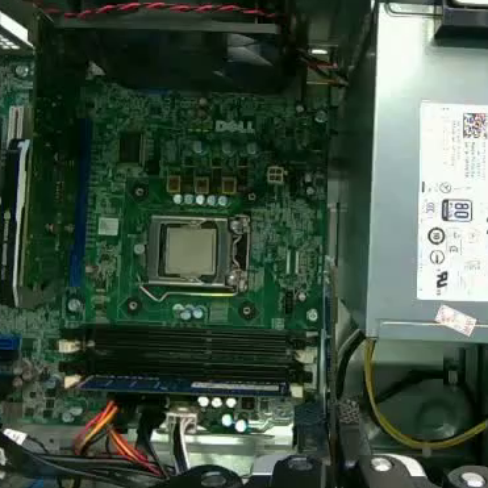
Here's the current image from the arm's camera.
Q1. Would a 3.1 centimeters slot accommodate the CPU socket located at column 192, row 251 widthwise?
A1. No.

